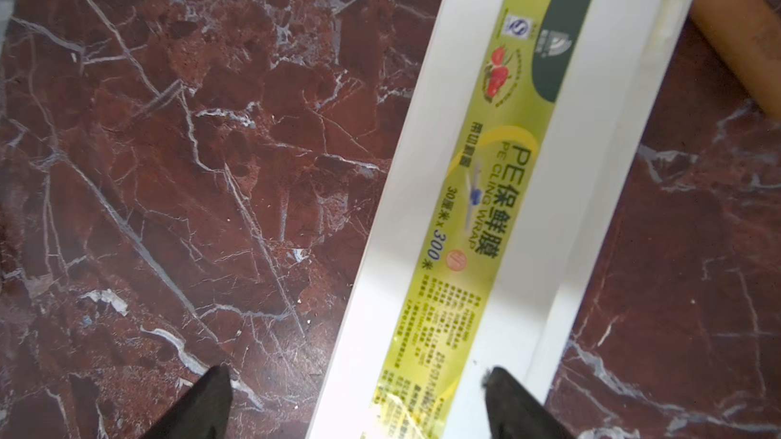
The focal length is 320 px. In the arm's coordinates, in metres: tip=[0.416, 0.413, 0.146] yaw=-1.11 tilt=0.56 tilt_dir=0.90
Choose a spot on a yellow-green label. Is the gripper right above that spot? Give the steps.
Yellow-green label: pixel (541, 16)
Where the gripper would land: (391, 312)
Offset right in the picture ≈ 0.067 m
Offset up in the picture ≈ 0.126 m
Picture right, in the arm's axes = (cos(yaw), sin(yaw)) = (cos(-1.11), sin(-1.11)) = (0.445, -0.896)
Picture up, in the arm's axes = (-sin(yaw), cos(yaw)) = (0.896, 0.445)
Move = offset right * picture right + offset up * picture up = 0.067 * (0.445, -0.896) + 0.126 * (0.896, 0.445) = (0.143, -0.004) m
Target = tip + move = (0.416, 0.413) + (0.143, -0.004) = (0.559, 0.409) m
Length of the move = sqrt(0.143^2 + (-0.004)^2) = 0.143 m
Lined up (within 0.02 m)? 0.143 >= 0.02, so no
